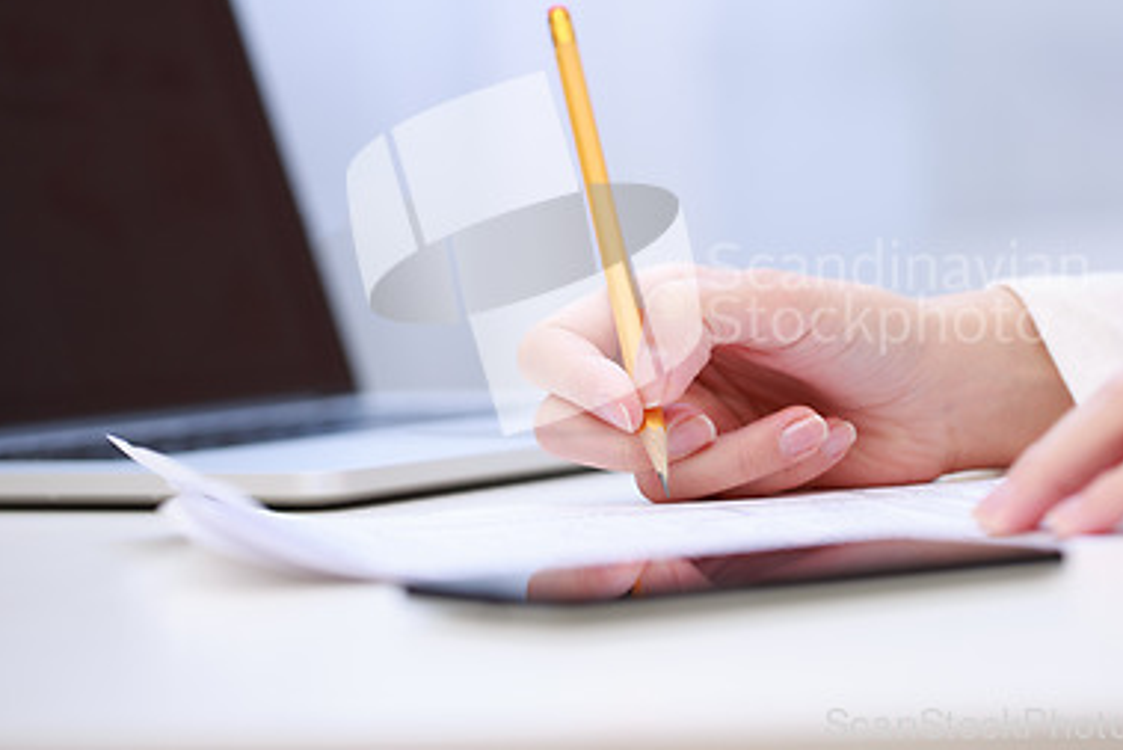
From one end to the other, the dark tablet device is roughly 5.6 in.
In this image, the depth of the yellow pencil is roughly 24.3 in.
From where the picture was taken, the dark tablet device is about 18.1 in away.
